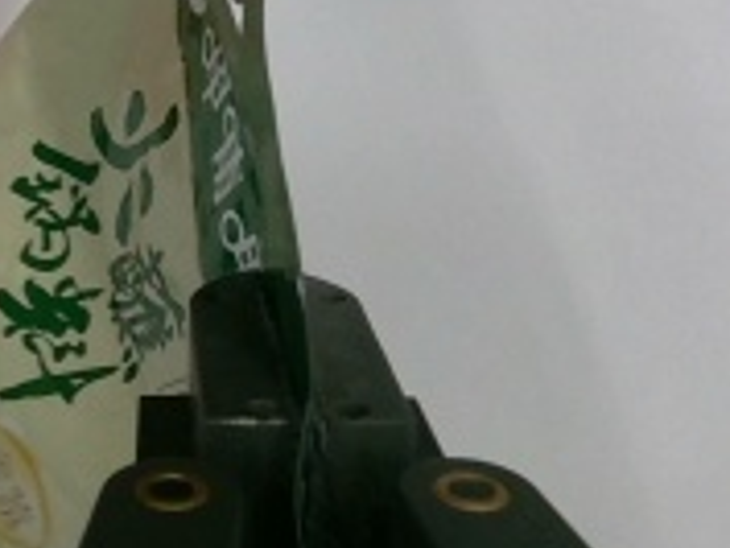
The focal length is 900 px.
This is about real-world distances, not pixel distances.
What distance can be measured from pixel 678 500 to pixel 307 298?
0.193 metres

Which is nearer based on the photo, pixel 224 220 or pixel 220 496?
pixel 220 496

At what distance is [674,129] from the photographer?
0.292 m

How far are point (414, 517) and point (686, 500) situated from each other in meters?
0.213

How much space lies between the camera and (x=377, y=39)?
270mm

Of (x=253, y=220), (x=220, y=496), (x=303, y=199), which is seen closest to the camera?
(x=220, y=496)

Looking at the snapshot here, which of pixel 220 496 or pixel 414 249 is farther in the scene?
pixel 414 249

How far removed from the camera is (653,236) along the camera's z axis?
0.920 ft

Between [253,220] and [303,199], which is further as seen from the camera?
[303,199]

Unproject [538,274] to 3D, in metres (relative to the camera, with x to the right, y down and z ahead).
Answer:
(0.047, 0.000, 0.266)

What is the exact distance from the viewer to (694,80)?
29.9 cm

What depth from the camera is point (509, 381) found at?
25.5 cm

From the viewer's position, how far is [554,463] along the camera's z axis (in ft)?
0.830

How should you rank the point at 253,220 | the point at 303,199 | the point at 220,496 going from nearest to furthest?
the point at 220,496, the point at 253,220, the point at 303,199

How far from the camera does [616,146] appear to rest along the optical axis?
0.934 feet

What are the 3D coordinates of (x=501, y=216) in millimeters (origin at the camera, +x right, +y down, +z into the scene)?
(37, -16, 267)

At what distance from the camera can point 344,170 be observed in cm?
25.6

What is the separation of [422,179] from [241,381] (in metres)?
0.182

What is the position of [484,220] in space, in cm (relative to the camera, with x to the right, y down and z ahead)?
(3.2, -1.5, 26.5)

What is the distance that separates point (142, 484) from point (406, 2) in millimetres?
231

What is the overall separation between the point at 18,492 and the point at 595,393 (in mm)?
157

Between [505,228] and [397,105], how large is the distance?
47mm

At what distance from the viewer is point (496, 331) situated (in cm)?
25.7
